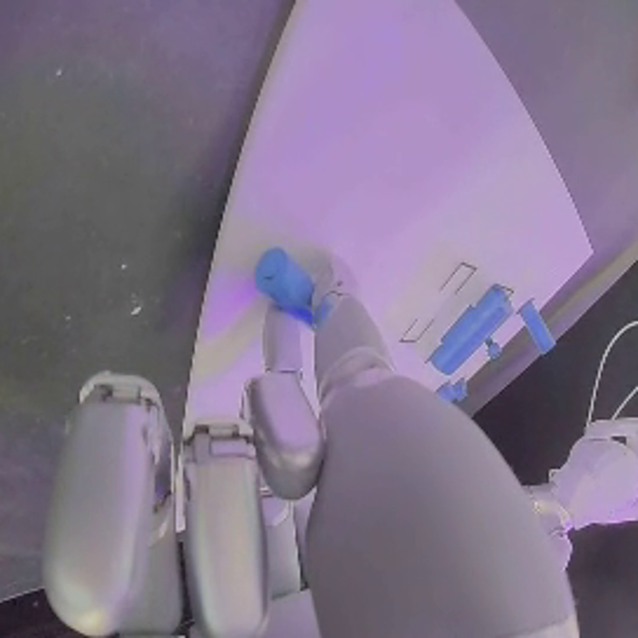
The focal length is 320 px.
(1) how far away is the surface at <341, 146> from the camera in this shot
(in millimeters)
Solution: Approximately 99mm.
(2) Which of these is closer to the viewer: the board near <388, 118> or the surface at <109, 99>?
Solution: The surface at <109, 99>.
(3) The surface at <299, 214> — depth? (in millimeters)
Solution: Approximately 110mm.
